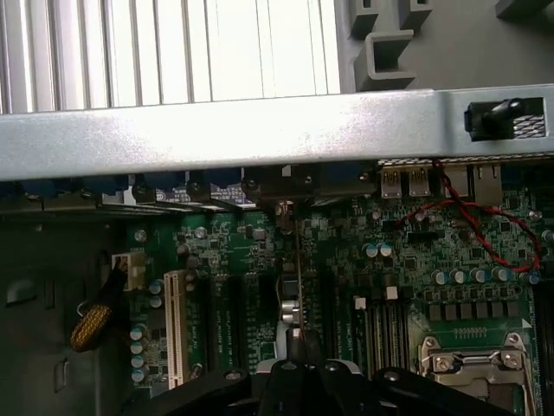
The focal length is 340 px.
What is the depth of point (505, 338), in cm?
22.8
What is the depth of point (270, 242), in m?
0.234
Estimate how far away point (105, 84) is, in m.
0.256
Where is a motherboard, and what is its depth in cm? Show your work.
Location: (412, 296)
Endpoints: (132, 283), (534, 303)
Apparent size = √((534 − 132)² + (303 − 283)²) = 402 px
Physical size ≈ 26.9 cm
Distance = focal length × physical size ÷ apparent size = 340 × 26.9 ÷ 402 = 22.8 cm
